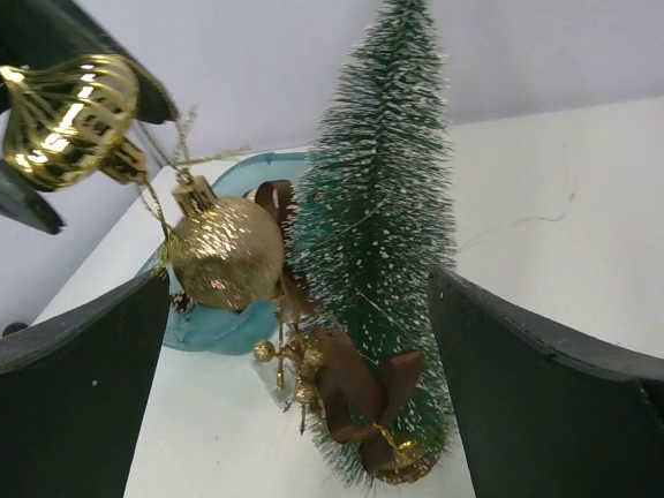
### A point one quarter of the way from the gold ball at (263, 347) toward the brown ribbon bow at (378, 394) lies on which side of the gold ball at (263, 347), left or right?
right

### Would shifting the tree at (372, 226) a little to the right in the picture bring it closer to the gold ball at (263, 347) there?
no

